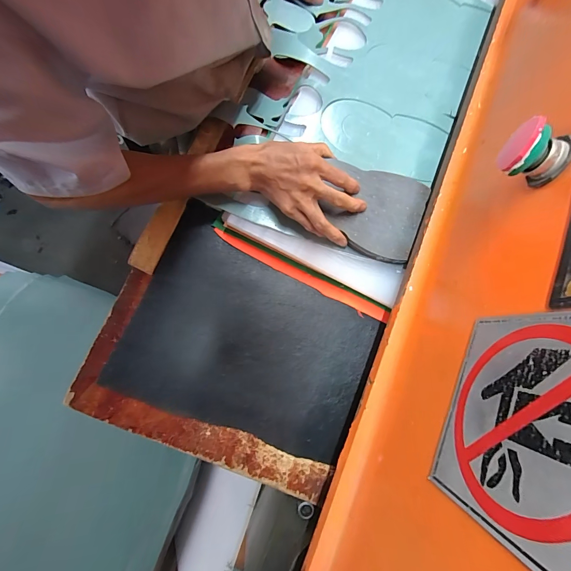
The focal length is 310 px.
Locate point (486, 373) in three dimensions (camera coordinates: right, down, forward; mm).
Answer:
(138, 61, 213)

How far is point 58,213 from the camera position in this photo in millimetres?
1422

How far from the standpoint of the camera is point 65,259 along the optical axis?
4.580ft

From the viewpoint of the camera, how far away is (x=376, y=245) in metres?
0.42

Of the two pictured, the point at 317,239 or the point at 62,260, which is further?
the point at 62,260

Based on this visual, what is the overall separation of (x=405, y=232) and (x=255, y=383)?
0.30m

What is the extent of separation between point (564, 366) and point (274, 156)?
0.34 m

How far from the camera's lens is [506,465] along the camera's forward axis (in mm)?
172

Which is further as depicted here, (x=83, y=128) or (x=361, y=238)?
(x=361, y=238)

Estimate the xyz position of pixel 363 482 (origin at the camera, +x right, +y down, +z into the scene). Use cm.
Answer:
(7.9, 19.9, 31.3)

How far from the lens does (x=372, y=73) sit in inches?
19.69

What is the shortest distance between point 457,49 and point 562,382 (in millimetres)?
596

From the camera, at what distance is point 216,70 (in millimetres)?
449

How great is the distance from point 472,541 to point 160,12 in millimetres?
437

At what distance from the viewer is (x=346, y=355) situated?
0.47m

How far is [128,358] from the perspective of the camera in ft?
1.44

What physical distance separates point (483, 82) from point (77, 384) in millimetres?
688

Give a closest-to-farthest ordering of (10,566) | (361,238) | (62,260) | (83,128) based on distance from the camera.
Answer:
(83,128)
(361,238)
(10,566)
(62,260)

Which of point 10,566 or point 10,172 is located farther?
point 10,566

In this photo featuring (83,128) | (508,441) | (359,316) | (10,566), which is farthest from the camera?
(10,566)

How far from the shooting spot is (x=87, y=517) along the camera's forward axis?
0.82 meters

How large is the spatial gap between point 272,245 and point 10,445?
94.1cm

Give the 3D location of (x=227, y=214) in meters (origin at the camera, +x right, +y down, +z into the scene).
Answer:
(-0.085, -0.103, 0.453)
